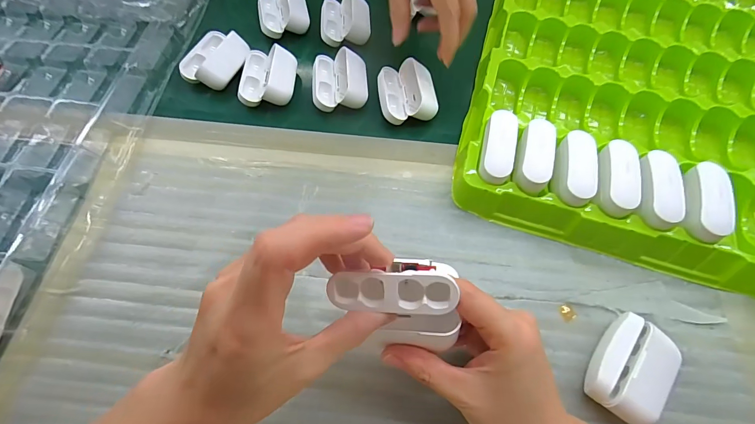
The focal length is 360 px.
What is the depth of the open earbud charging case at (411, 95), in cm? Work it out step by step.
Endpoints: (405, 59), (405, 120)
Actual size ~ 6.0 cm
Size in the image = 120 - 59 = 61 px
Depth = focal length * actual size / size in the image = 360 * 6.0 / 61 = 35.4 cm
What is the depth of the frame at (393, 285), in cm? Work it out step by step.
Endpoints: (326, 287), (459, 287)
Actual size ~ 6.6 cm
Size in the image = 459 - 326 = 133 px
Depth = focal length * actual size / size in the image = 360 * 6.6 / 133 = 17.9 cm
